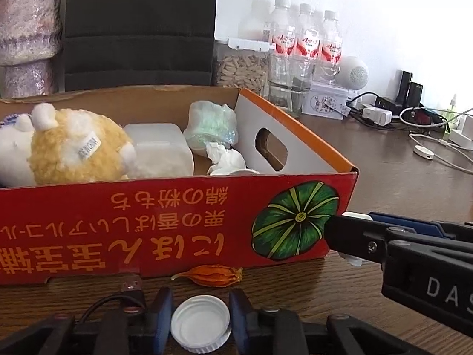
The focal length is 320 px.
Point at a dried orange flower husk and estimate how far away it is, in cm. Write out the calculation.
Position in the image: (213, 275)
Edge pixels: (172, 276), (242, 276)
Size in pixels = 242 - 172 = 70 px
True size: about 4.3 cm
Depth = focal length * true size / size in pixels = 320 * 4.3 / 70 = 19.7 cm
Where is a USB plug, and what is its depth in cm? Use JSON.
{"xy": [131, 287], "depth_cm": 17.8}
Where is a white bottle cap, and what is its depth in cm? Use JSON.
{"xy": [200, 327], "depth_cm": 13.2}
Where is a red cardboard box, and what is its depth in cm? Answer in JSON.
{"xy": [102, 235], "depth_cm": 16.4}
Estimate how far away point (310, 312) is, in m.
0.181
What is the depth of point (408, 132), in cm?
59.5
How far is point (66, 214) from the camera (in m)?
0.150
